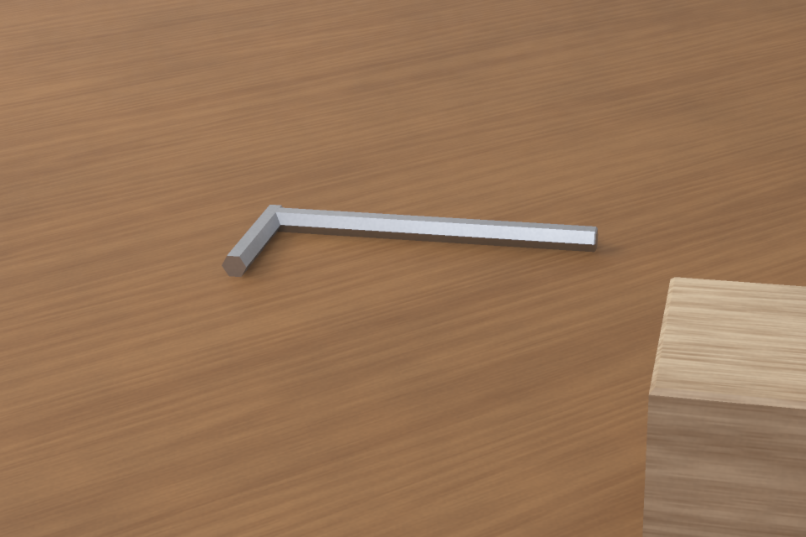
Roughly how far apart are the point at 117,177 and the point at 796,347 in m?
0.232

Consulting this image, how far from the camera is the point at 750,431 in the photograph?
0.220 meters

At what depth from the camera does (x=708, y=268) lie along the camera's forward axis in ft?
1.100

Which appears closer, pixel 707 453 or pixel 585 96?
pixel 707 453

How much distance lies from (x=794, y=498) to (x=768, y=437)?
0.039ft

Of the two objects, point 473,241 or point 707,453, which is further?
point 473,241

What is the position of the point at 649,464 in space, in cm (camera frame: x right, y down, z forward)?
(4.0, 3.2, 22.7)

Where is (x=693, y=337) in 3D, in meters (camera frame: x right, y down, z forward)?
(0.049, 0.012, 0.236)

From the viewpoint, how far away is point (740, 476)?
0.224 m

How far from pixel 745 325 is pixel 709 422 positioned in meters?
0.026

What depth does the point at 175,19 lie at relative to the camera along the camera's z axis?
0.568 m

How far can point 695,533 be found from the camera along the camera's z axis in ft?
0.755

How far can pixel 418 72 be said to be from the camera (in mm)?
489

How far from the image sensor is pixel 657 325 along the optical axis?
1.015ft

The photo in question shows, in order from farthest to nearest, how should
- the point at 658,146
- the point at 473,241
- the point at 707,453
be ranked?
the point at 658,146 → the point at 473,241 → the point at 707,453

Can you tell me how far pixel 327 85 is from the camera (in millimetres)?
480

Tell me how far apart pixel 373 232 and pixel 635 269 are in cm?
6.8
